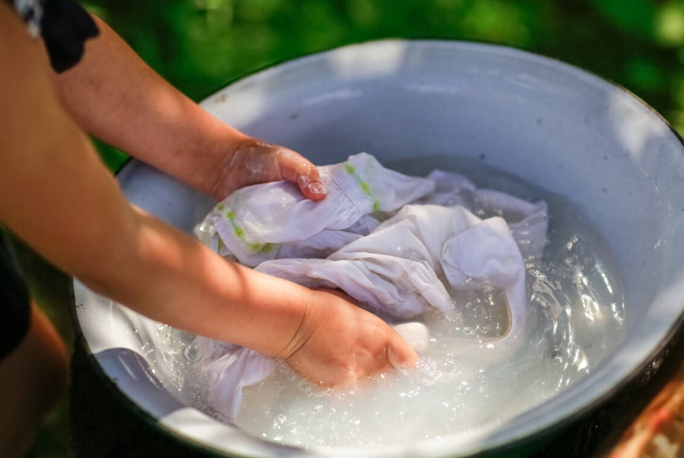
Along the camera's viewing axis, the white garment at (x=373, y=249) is 91cm out.
